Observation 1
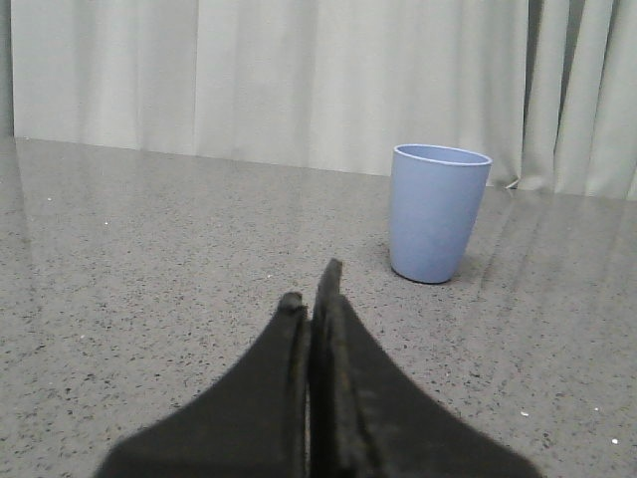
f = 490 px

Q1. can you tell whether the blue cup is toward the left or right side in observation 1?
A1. Right.

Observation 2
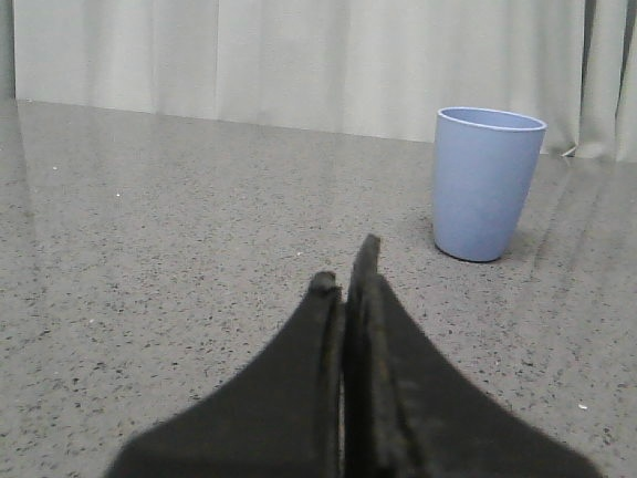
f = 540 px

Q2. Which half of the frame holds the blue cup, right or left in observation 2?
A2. Right.

